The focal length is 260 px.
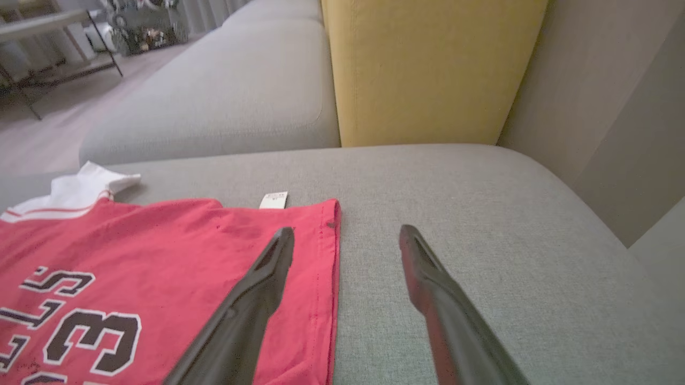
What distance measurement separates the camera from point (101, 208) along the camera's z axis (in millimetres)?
272

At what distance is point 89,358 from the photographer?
180 mm

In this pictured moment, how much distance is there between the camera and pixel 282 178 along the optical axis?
33.3cm

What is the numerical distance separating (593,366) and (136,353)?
1.058 ft

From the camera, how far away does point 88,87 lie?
1895 millimetres

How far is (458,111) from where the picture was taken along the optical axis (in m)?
0.455

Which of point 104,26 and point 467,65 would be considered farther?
point 104,26

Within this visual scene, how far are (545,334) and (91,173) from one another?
55.6 cm

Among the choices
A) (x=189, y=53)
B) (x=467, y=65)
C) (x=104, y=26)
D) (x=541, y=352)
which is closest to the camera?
(x=541, y=352)

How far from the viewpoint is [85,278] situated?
0.228 meters

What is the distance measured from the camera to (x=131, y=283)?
21.9cm

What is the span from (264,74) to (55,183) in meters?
0.493

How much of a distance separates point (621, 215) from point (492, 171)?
0.303 metres

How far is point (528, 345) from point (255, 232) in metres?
0.240

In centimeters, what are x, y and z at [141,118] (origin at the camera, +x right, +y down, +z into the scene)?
(-42.7, -20.2, 54.6)

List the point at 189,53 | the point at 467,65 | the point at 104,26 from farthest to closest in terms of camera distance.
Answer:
the point at 104,26, the point at 189,53, the point at 467,65

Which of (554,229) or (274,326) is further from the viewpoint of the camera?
(554,229)

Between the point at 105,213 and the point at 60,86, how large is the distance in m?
2.803

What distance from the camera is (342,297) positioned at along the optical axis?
21.2 centimetres

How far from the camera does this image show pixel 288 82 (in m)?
0.633

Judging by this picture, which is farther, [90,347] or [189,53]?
[189,53]

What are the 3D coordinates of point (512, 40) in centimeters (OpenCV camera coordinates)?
(24.9, -25.5, 37.7)

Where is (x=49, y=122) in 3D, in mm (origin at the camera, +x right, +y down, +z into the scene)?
(-1743, -542, 1473)
